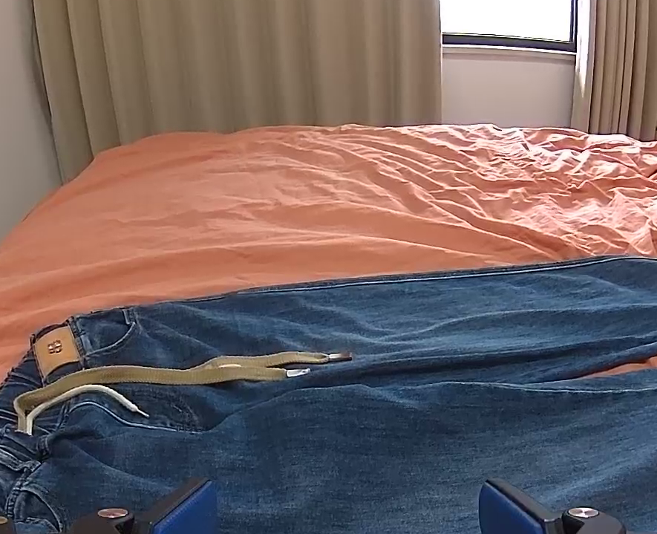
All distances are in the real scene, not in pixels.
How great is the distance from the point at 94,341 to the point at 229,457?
0.225 meters

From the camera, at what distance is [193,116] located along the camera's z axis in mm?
1846

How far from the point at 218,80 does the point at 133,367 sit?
5.002 feet

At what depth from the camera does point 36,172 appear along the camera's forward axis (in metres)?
1.733

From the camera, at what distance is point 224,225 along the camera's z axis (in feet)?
2.724

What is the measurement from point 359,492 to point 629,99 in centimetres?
199.1

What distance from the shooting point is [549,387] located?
1.558 feet

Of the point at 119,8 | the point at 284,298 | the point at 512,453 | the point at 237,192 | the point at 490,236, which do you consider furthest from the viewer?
the point at 119,8

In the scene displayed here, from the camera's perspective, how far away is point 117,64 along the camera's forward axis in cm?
175.8

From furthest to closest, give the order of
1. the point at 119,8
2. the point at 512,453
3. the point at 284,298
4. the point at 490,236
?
the point at 119,8 → the point at 490,236 → the point at 284,298 → the point at 512,453

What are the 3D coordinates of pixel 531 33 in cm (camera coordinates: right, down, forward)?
(79.8, -98.0, 200.1)

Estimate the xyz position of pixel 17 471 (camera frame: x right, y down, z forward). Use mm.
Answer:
(-251, 152, 366)

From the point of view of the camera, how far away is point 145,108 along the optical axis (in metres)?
1.837

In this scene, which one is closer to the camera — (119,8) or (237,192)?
(237,192)

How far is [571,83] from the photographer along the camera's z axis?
197.0 cm

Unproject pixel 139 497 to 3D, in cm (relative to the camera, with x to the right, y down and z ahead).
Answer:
(-13.9, 16.3, 35.8)

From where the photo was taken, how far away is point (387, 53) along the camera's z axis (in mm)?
1775

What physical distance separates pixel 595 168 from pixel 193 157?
851 millimetres

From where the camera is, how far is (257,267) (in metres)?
0.703

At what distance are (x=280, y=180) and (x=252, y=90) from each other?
0.924m

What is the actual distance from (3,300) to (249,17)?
4.510 feet

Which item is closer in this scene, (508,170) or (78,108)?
(508,170)

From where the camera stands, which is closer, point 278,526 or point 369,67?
point 278,526
